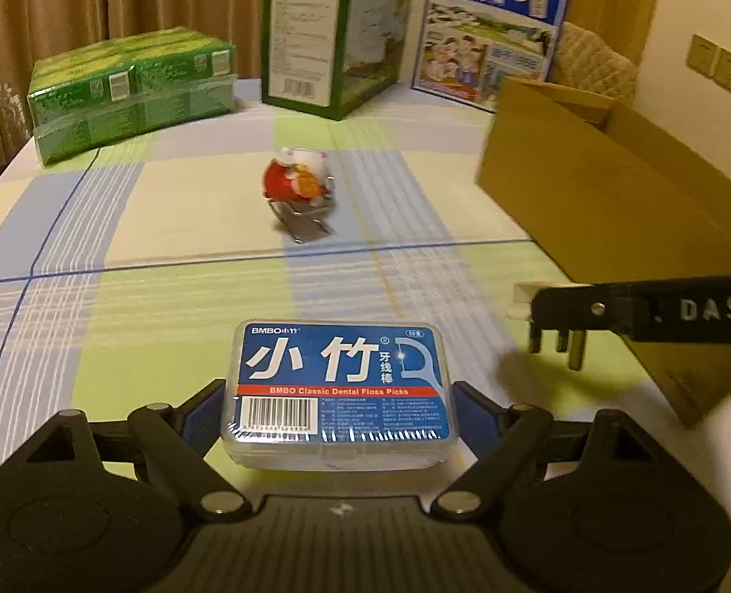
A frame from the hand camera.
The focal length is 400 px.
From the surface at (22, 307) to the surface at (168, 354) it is 14.1 cm.
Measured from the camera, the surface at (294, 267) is 30.1 cm away.
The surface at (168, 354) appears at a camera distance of 22.9 cm.
